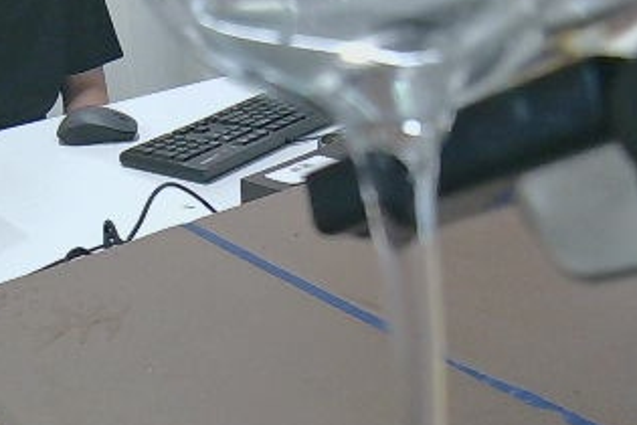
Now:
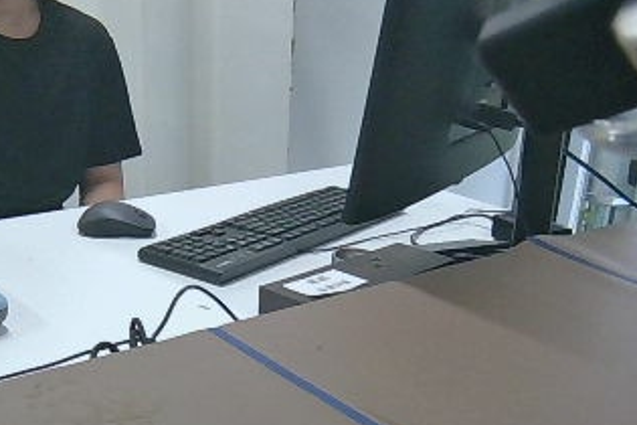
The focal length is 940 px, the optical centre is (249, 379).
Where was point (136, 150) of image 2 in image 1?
[117, 53]
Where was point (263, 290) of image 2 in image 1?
[245, 182]
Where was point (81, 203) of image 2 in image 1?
[65, 112]
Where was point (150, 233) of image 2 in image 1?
[132, 136]
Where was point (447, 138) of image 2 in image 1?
hidden
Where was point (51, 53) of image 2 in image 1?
out of view
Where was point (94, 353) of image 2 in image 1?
[67, 260]
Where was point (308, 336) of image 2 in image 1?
[284, 224]
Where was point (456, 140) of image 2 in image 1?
hidden
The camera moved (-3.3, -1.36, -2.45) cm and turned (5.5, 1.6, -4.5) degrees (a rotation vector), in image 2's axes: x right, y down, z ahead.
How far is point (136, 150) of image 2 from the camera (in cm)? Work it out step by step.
Same point in image 1: (117, 53)
Lens distortion: small
Without the rotation = (117, 53) rotated by (-5.5, -1.6, 4.5) degrees = (116, 140)
Shift in x = 116 - 136 = -20 px
Pixels from centre = 116 - 249 = -133 px
Depth = (focal length * move right - pixels from centre * move ahead) / shift = (940 * (-3.3) - (-133) * (-2.45)) / (-20) = (-3102 - 325.85) / (-20) = -3427.85 / (-20) = 171.4 cm
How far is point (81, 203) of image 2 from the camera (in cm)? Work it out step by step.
Same point in image 1: (65, 112)
Lens distortion: small
Without the rotation = (65, 112) rotated by (-5.5, -1.6, 4.5) degrees = (60, 192)
Shift in x = 60 - 81 = -21 px
Pixels from centre = 60 - 249 = -189 px
Depth = (focal length * move right - pixels from centre * move ahead) / shift = (940 * (-3.3) - (-189) * (-2.45)) / (-21) = (-3102 - 463.05) / (-21) = -3565.05 / (-21) = 169.8 cm
